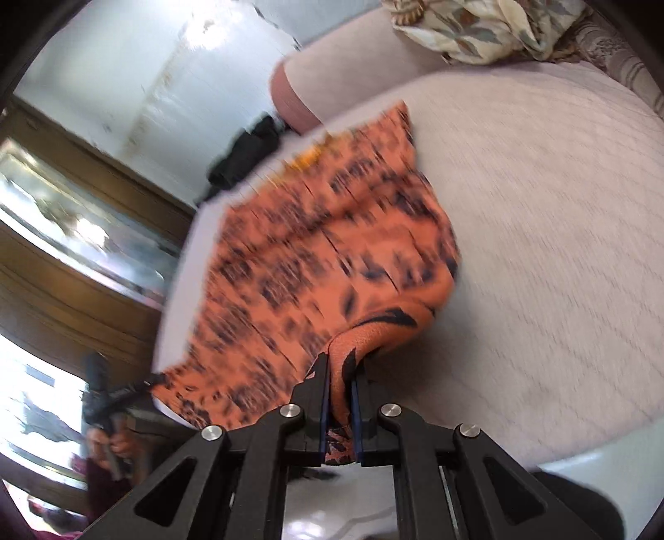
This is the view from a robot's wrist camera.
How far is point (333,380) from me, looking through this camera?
It's roughly 10 cm from the lens.
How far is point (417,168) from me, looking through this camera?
It's roughly 28 cm from the lens.
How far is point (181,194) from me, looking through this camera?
It's roughly 116 cm from the lens.
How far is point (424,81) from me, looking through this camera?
It's roughly 37 cm from the lens.
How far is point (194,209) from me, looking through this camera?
It's roughly 123 cm from the lens.
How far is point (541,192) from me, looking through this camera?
It's roughly 17 cm from the lens.
